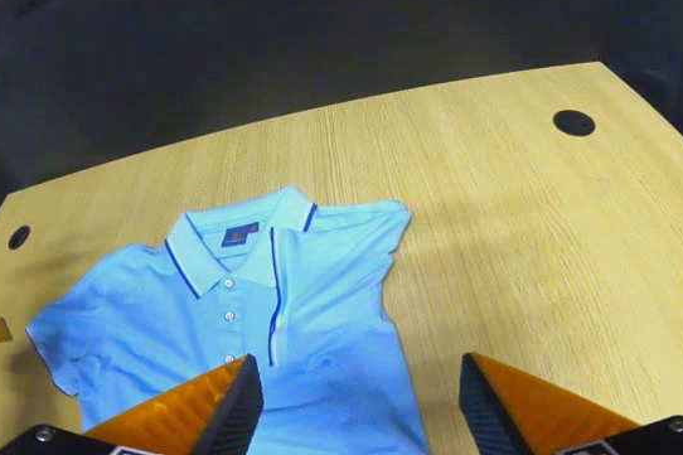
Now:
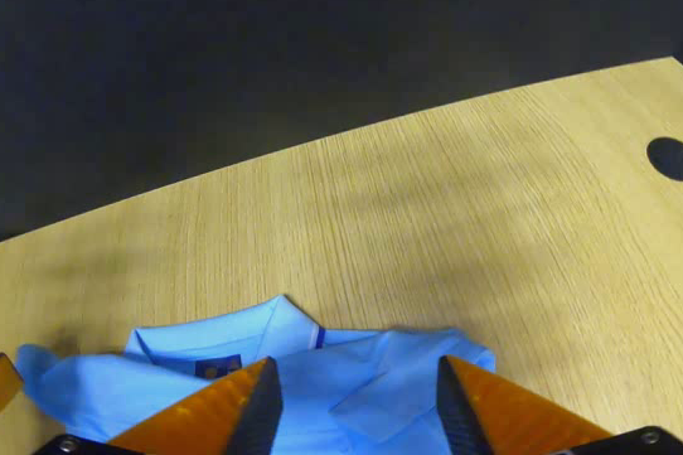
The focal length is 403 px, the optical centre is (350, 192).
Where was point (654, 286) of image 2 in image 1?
[535, 189]
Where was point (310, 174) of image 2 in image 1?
[318, 125]
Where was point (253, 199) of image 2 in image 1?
[279, 139]
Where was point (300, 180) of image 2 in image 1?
[311, 129]
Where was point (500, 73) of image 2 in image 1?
[450, 68]
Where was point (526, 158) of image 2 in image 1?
[459, 118]
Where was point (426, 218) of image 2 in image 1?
[387, 148]
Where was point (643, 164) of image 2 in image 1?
[543, 124]
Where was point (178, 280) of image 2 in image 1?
[222, 183]
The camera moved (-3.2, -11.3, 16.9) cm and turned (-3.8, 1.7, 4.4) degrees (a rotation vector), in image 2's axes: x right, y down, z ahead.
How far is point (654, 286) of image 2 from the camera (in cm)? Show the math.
Same point in image 1: (535, 189)
Lens distortion: too large to triangulate
Estimated depth ≈ 20.7 cm
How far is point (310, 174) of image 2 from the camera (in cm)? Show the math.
Same point in image 1: (318, 125)
Lens distortion: too large to triangulate
Estimated depth ≈ 34.7 cm
